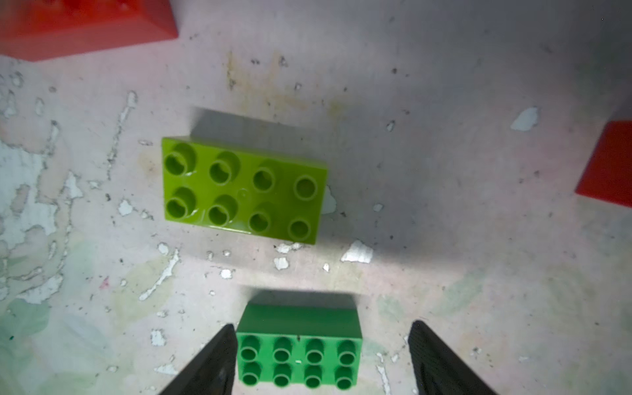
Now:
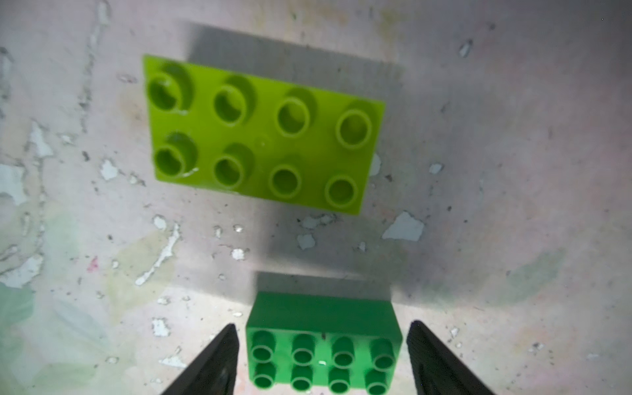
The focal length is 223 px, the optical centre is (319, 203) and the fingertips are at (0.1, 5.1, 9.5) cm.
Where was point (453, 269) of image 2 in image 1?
[399, 285]
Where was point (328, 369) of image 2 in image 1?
[304, 367]
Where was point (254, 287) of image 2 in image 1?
[239, 301]
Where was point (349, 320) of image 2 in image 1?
[320, 326]
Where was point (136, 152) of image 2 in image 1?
[148, 194]
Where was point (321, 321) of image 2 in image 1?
[298, 327]
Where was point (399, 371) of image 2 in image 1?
[364, 375]
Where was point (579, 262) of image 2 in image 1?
[498, 279]
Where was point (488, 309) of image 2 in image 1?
[432, 318]
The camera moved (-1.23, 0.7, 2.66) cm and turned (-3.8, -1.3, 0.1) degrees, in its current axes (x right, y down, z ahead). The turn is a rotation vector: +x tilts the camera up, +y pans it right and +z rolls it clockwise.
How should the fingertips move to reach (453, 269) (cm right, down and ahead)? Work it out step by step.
In image 1: (399, 285)
Lens distortion: small
Without the rotation = (399, 285) rotated by (3.8, 1.3, -0.1) degrees = (403, 269)
Shift in x = 403 - 453 = -50 px
Pixels from centre = 403 - 319 = 84 px
Depth = (focal length * move right - pixels from centre * move ahead) / shift = (223 * (-1.23) - 84 * 2.66) / (-50) = (-274.29 - 223.44) / (-50) = -497.73 / (-50) = 10.0 cm
Right of the camera ≈ 6.0 cm
Down from the camera ≈ 2.7 cm
Offset = (right, down, depth) - fingertips = (6.0, 2.7, 10.0) - (0.1, 5.1, 9.5) = (5.9, -2.4, 0.5) cm
Between the fingers? no
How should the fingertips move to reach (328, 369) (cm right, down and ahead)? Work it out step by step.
In image 1: (304, 367)
Lens distortion: small
Without the rotation = (304, 367) rotated by (3.8, 1.3, -0.1) degrees = (310, 345)
Shift in y = 345 - 369 = -24 px
Pixels from centre = 345 - 203 = 142 px
Depth = (focal length * move down - pixels from centre * move ahead) / shift = (223 * 0.7 - 142 * 2.66) / (-24) = (156.1 - 377.72) / (-24) = -221.62 / (-24) = 9.2 cm
Right of the camera ≈ 0.4 cm
Down from the camera ≈ 6.5 cm
Offset = (right, down, depth) - fingertips = (0.4, 6.5, 9.2) - (0.1, 5.1, 9.5) = (0.3, 1.4, -0.3) cm
Between the fingers? maybe
